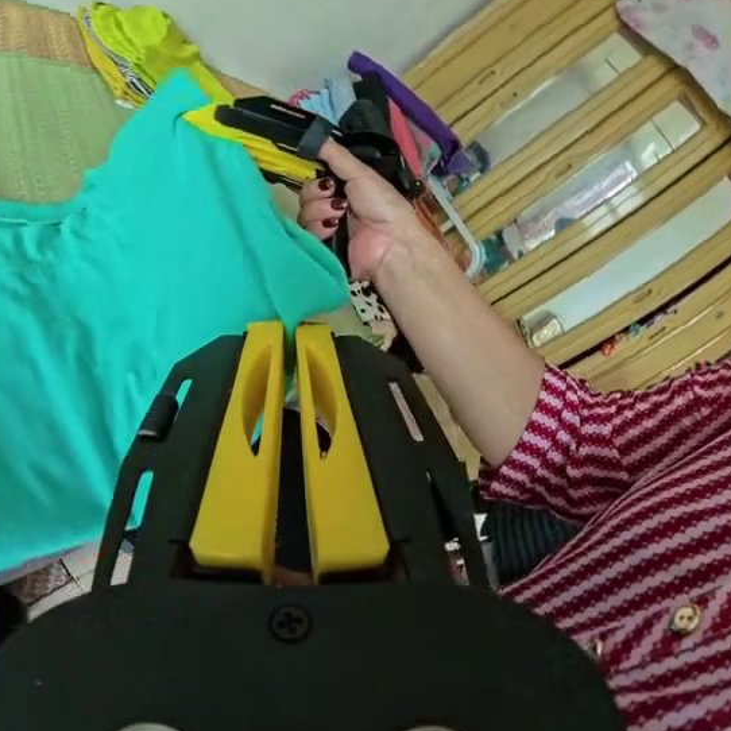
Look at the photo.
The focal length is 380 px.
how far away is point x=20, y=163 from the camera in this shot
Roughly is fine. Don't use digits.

Twenty-eight centimetres

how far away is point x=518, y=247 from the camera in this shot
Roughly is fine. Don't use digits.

One hundred forty-four centimetres

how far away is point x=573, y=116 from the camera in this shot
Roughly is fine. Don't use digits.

One hundred eighteen centimetres

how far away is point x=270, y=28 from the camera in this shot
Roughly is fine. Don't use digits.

Eighty-one centimetres

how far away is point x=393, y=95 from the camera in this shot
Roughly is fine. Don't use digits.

One hundred seven centimetres

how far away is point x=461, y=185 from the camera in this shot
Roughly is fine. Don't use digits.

One hundred forty-three centimetres

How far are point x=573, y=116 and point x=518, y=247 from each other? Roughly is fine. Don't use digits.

Fifty-eight centimetres

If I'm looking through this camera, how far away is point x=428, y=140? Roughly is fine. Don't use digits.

One hundred thirteen centimetres

